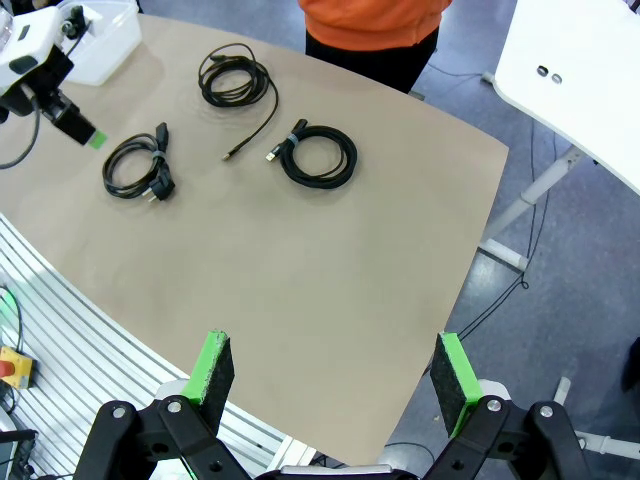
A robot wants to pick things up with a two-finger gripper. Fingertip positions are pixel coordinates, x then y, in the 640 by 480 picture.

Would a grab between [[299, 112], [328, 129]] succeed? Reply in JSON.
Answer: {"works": false, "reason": "finger_hits_object"}

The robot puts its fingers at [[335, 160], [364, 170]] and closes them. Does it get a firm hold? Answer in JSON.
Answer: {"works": true}

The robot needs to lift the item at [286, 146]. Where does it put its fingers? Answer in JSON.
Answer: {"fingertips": [[310, 168], [321, 203]]}

